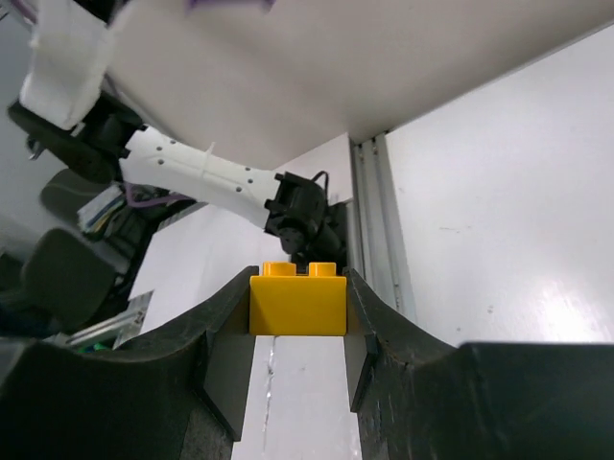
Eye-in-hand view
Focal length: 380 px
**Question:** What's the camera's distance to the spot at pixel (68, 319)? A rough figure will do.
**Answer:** 174 cm

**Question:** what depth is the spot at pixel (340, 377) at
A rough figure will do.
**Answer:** 45 cm

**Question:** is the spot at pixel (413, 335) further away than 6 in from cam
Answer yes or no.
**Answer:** No

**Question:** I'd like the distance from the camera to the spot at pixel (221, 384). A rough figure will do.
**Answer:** 9 cm

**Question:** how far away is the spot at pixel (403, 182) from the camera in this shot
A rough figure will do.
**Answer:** 60 cm

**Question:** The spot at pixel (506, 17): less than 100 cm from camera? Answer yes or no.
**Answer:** Yes

